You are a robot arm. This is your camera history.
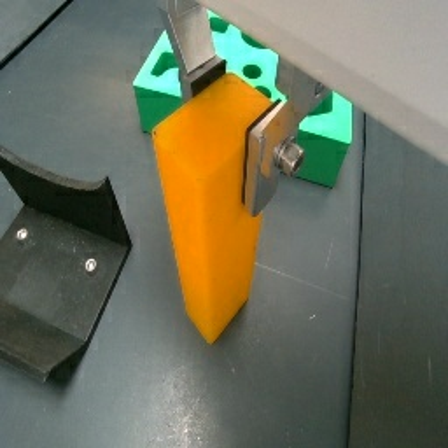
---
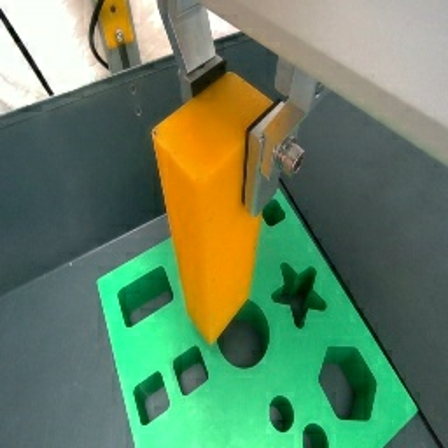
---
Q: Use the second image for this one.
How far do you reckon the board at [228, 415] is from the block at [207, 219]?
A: roughly 166 mm
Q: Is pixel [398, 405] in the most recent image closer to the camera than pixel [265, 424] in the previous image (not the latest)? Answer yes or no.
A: no
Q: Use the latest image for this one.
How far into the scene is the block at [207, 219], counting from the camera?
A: roughly 135 mm
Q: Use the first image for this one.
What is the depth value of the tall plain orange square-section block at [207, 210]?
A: roughly 133 mm
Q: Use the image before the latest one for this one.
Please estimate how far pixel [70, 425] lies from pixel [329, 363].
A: roughly 203 mm
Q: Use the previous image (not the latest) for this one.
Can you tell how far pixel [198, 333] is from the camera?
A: roughly 231 mm
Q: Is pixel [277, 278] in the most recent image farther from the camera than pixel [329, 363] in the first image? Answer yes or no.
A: yes
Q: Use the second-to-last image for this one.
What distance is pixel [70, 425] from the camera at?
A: roughly 200 mm
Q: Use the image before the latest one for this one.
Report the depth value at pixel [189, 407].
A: roughly 207 mm
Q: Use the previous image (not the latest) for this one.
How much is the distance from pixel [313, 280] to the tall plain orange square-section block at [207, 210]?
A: roughly 157 mm
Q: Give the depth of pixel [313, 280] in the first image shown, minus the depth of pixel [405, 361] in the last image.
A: -39 mm
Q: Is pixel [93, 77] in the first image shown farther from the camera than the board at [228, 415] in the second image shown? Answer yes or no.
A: yes
